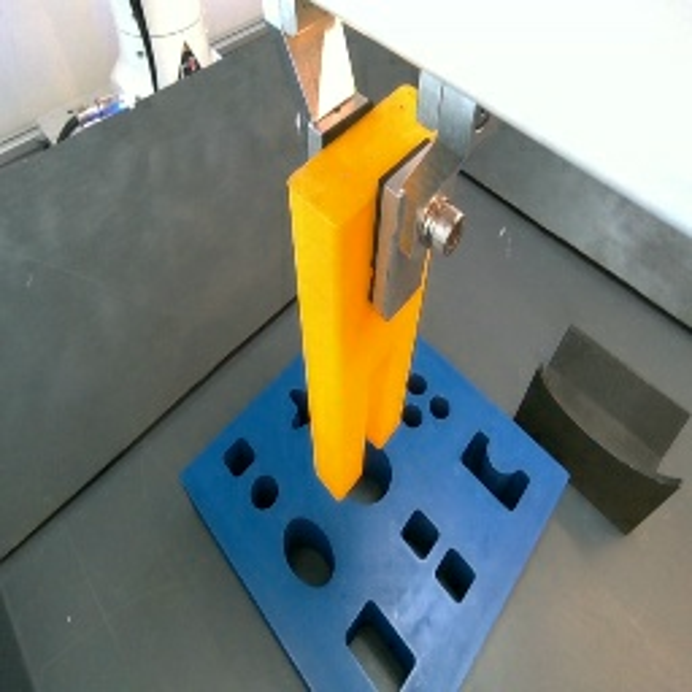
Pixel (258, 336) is 0.0 centimetres above the table.
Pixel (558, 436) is 3.3 centimetres above the table.
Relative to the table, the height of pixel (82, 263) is 12.1 centimetres.
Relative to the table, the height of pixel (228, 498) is 5.0 centimetres.
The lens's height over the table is 36.7 centimetres.
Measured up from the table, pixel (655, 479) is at 6.4 centimetres.
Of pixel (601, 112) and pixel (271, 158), pixel (601, 112) is higher.
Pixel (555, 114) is 33.2 centimetres above the table.
